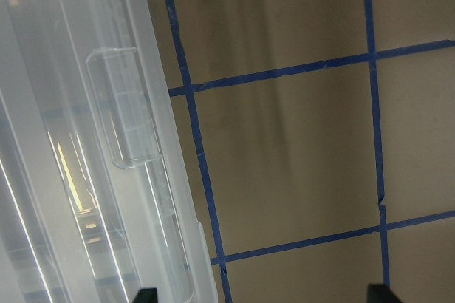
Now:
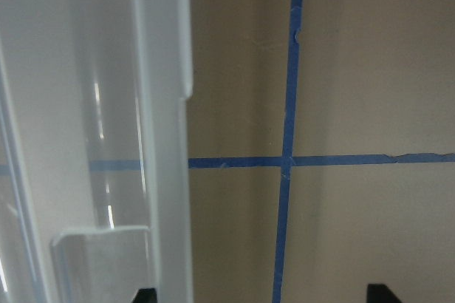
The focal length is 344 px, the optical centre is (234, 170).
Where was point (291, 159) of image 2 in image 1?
[375, 54]
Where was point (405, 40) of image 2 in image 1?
out of view
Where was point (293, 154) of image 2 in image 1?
[376, 50]
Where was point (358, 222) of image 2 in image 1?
[436, 100]
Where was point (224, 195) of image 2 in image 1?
[329, 91]
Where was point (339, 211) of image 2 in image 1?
[419, 93]
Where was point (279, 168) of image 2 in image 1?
[367, 63]
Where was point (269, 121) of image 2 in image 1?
[355, 26]
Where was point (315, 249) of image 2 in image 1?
[405, 128]
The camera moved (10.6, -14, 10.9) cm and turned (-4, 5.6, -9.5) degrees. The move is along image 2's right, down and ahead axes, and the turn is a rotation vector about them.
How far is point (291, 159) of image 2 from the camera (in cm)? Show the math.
In image 1: (375, 54)
Lens distortion: small
Without the rotation = (375, 54) rotated by (4, -5.6, 9.5) degrees = (359, 54)
Shift in y = 54 - 159 = -105 px
Pixels from centre = 54 - 170 = -116 px
Depth = (focal length * move down - pixels from centre * move ahead) / shift = (344 * (-14) - (-116) * 10.9) / (-105) = (-4816 - (-1264.4)) / (-105) = -3551.6 / (-105) = 33.8 cm
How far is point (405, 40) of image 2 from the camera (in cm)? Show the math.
In image 1: out of view, so can't triangulate
Depth ~ 31.4 cm
